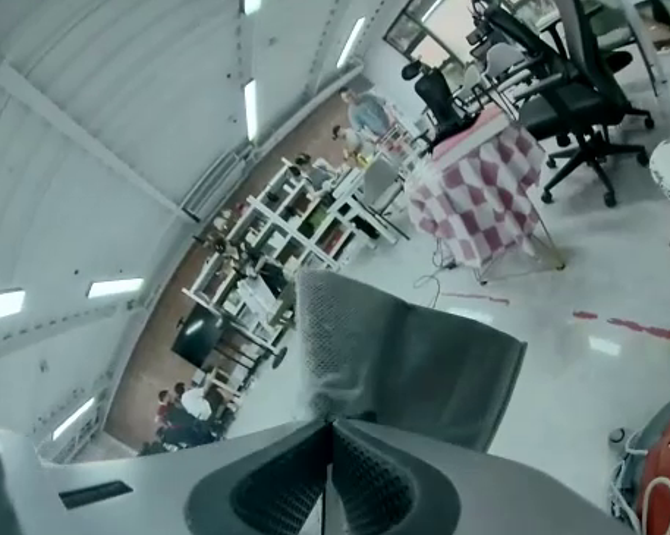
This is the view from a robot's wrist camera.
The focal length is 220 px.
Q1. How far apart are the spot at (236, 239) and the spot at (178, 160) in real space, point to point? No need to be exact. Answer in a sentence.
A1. The distance from the spot at (236, 239) to the spot at (178, 160) is 159 centimeters.

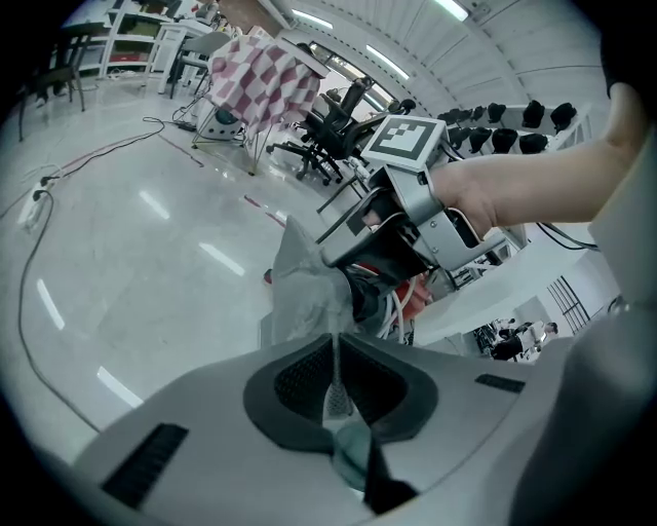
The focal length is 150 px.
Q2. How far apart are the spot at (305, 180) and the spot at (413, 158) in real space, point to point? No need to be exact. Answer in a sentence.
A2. The distance from the spot at (305, 180) to the spot at (413, 158) is 134 centimeters.

